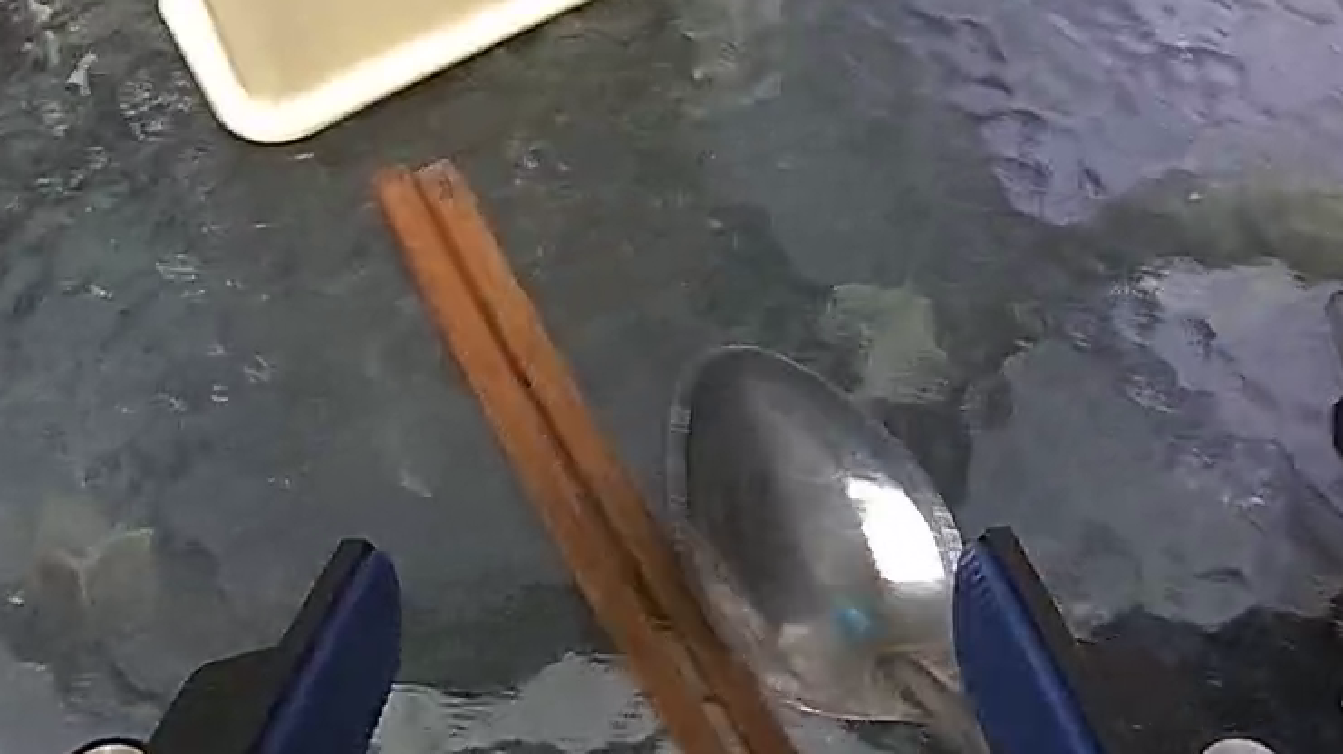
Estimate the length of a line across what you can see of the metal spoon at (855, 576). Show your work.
Physical span: about 3.4 cm
Edges: (752, 660), (945, 504)
Apparent span = sqrt((945 - 752)^2 + (660 - 504)^2) = 248 px
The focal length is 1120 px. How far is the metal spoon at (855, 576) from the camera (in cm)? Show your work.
Distance from the camera = focal length * physical span / apparent span = 1120 * 3.4 / 248 = 15.4 cm
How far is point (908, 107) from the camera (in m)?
0.22
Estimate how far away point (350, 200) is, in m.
0.20
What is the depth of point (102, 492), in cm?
16.1
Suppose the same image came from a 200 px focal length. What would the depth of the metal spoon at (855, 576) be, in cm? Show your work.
Distance from the camera = focal length * physical span / apparent span = 200 * 3.4 / 248 = 2.7 cm
